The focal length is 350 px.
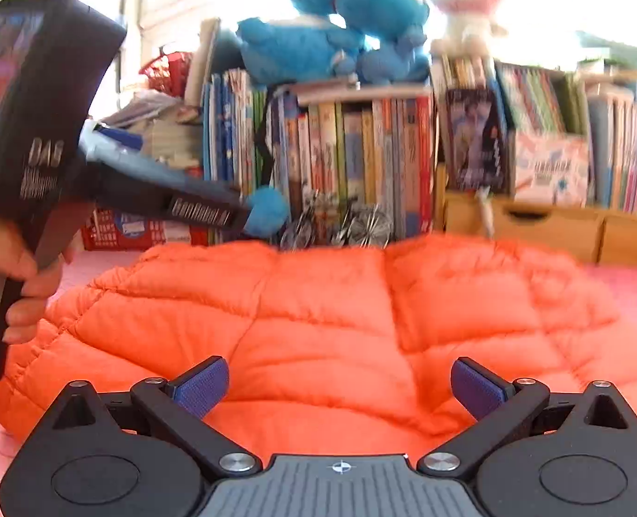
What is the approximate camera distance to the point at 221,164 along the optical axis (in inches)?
21.06

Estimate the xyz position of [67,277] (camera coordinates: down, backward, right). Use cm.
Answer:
(2.6, -49.3, -44.2)

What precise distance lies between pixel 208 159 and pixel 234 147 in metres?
0.050

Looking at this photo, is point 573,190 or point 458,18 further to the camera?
point 458,18

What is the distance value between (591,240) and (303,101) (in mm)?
472

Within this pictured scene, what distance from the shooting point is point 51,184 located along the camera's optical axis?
0.092m

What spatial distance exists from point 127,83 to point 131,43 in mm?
375

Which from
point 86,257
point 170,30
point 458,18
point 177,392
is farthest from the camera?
point 170,30

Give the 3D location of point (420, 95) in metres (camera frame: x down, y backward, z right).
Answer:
(-0.225, -0.425, 0.136)

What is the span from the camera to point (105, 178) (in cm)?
11.3

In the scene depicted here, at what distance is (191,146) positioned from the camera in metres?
0.548

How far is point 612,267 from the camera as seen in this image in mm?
371

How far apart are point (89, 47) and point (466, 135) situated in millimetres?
481

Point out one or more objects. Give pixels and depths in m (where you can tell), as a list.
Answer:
- bookshelf (362, 162): 0.525 m
- orange jacket (334, 325)

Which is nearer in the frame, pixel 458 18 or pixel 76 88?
pixel 76 88

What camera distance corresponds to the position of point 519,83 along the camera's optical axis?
1.380 ft

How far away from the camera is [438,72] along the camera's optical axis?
458 millimetres

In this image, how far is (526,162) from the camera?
1.288 ft
